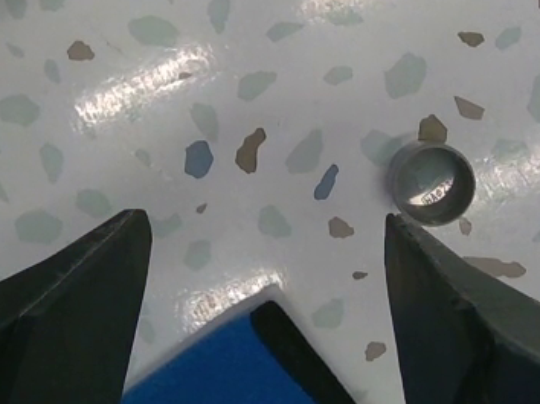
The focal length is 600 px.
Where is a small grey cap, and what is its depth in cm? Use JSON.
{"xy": [432, 180], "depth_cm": 24.2}
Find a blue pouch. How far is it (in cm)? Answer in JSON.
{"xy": [228, 403], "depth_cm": 24.9}
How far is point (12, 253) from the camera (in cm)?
25.4
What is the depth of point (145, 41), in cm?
24.3
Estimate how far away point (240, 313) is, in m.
0.25
